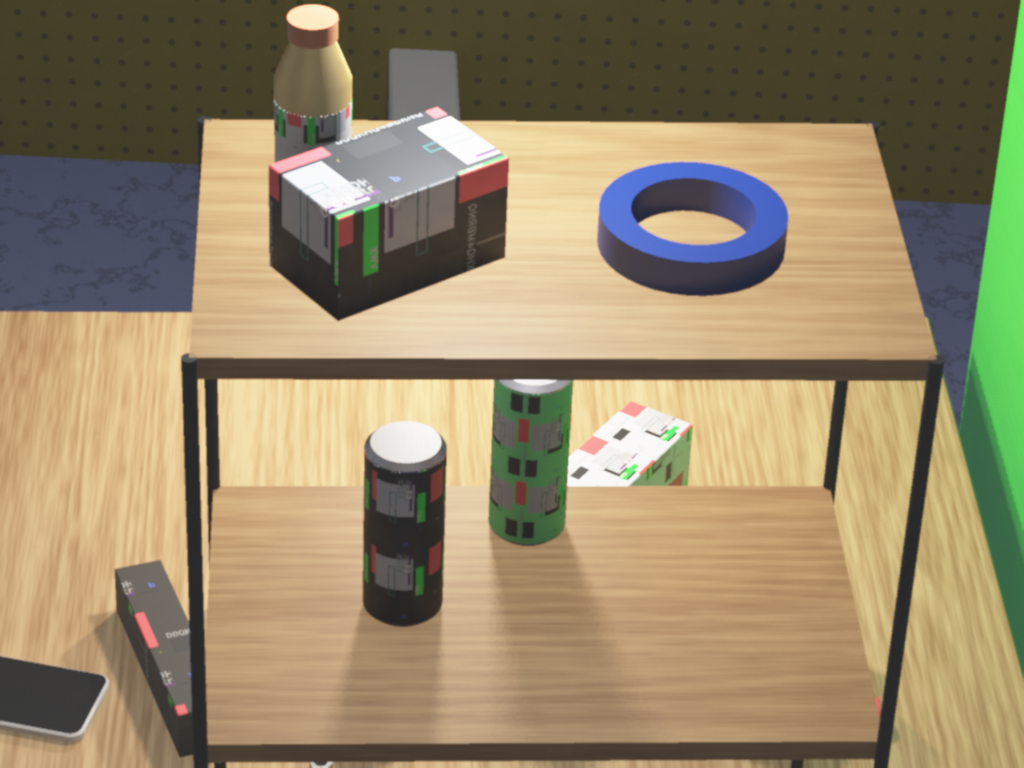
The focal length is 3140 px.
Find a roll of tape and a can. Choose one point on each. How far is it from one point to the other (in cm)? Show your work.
Roll of tape: at (692, 260), depth: about 185.2 cm
Can: at (529, 459), depth: about 209.2 cm
Gap across the image: about 15.5 cm
Depth gap = 209.2 - 185.2 = 24.0 cm
Total distance = sqrt(gap across the image^2 + depth gap^2) = sqrt(15.5^2 + 24.0^2) = 28.6 cm
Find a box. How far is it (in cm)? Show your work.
Position in the image: (387, 212)
Edges: (269, 255), (508, 172)
Apparent size = sqrt((508 - 269)^2 + (255 - 172)^2) = 253 px
Actual size: about 15.0 cm
Distance from the camera = focal length * actual size / apparent size = 3140 * 15.0 / 253 = 186.2 cm
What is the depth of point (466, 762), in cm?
241.7
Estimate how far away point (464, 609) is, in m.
2.08
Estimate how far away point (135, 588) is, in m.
2.51
